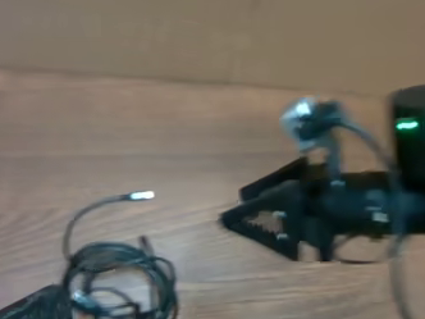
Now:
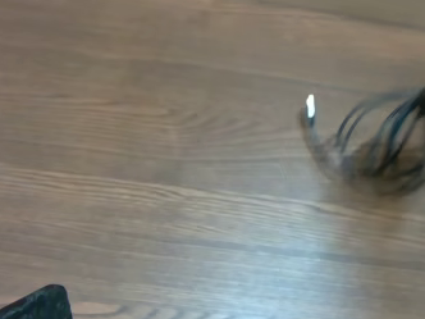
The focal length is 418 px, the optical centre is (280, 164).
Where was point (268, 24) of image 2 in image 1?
[78, 98]
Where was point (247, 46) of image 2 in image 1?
[56, 126]
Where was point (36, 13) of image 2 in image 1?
out of view
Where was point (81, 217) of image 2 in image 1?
out of view
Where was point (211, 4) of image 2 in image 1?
[6, 82]
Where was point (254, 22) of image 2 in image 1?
[61, 98]
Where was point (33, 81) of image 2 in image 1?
out of view
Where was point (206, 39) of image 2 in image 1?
[3, 123]
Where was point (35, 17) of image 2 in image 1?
out of view
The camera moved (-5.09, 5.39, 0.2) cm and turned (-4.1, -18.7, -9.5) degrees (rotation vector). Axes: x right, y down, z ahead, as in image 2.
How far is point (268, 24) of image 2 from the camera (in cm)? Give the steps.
Match in image 1: (78, 98)
Lens distortion: small
Corrected for the turn = (78, 98) rotated by (4.1, 18.7, 9.5) degrees = (240, 55)
Shift in y = 55 - 24 = 31 px
Pixels from centre = 55 - 164 = -109 px
Depth = (focal length * move down - pixels from centre * move ahead) / shift = (418 * 5.39 - (-109) * 0.2) / 31 = (2253.02 - (-21.8)) / 31 = 2274.82 / 31 = 73.4 cm
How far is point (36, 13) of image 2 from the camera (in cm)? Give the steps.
Match in image 1: out of view, so can't triangulate
Depth by eye ≈ 66.0 cm
